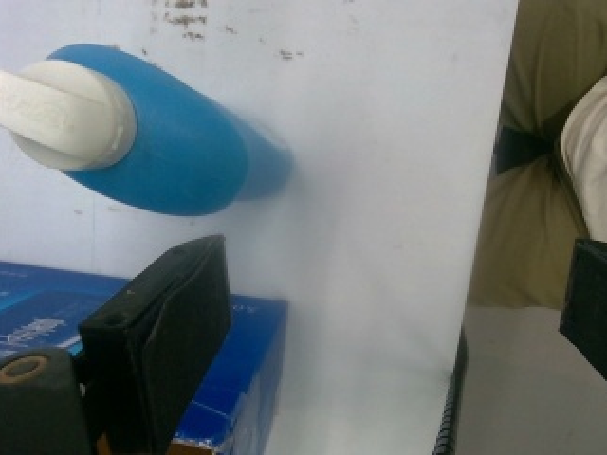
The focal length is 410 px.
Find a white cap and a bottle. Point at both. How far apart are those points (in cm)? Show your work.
White cap: at (59, 105), depth ≈ 11.8 cm
Bottle: at (101, 116), depth ≈ 12.4 cm
Gap across the image ≈ 0.9 cm
Depth gap = 12.4 - 11.8 = 0.6 cm
Distance = √(gap across the image² + depth gap²) = √(0.9² + 0.6²) = 1.1 cm
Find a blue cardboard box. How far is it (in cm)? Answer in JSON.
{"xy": [21, 304], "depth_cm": 24.9}
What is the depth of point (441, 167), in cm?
31.5
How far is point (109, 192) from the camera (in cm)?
14.4
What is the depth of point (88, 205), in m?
0.315
